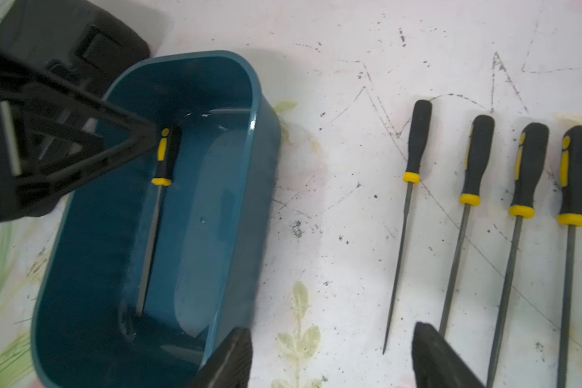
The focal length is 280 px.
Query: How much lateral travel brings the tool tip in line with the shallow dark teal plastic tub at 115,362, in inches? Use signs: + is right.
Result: -6.8
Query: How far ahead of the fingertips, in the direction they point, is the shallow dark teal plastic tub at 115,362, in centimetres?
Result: 7.7
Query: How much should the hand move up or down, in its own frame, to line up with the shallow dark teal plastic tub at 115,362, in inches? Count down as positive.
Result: 5.3
